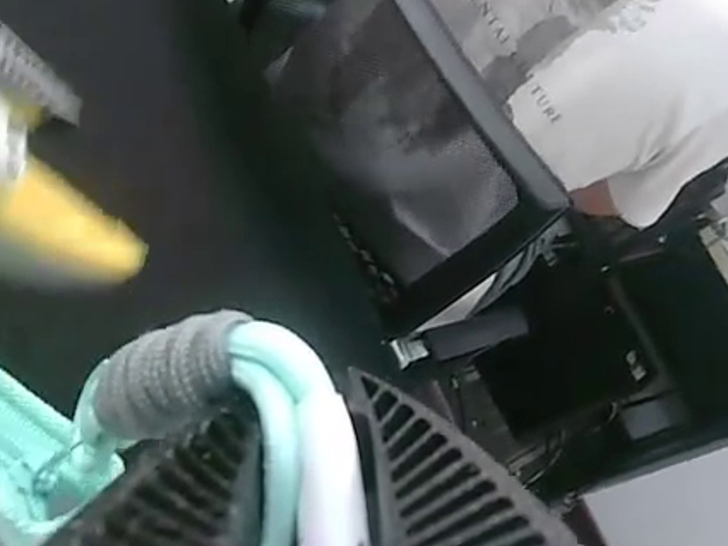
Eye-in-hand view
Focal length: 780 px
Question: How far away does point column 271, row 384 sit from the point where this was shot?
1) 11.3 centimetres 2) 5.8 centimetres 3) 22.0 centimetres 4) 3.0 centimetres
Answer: 1

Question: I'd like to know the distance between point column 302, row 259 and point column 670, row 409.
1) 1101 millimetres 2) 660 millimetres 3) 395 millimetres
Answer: 1

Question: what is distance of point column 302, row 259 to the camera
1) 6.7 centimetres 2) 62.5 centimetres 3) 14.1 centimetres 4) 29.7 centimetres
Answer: 2

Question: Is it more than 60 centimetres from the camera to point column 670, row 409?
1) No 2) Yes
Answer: 2

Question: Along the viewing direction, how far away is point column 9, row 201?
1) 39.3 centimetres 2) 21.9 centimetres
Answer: 2

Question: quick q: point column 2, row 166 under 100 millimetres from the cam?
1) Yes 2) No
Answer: 2

